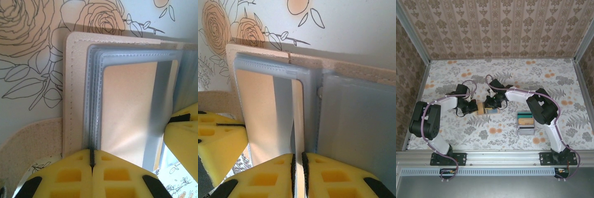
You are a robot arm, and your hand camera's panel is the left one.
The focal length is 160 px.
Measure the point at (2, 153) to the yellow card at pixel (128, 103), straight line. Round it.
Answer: 0.07 m.
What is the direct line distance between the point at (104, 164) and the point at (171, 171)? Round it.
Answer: 0.13 m.
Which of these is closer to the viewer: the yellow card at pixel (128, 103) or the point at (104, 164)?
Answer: The point at (104, 164).
